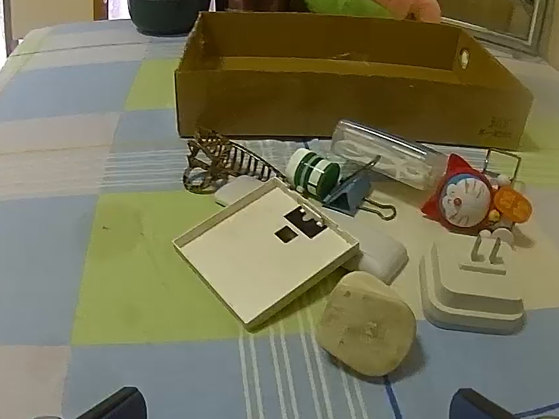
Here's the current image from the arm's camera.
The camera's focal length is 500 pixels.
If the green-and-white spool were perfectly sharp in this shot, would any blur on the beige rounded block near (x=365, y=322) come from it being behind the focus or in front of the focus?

In front of the focus

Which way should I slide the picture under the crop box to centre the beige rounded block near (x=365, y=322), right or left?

Left

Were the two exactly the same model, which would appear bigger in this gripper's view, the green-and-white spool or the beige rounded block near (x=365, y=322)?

The beige rounded block

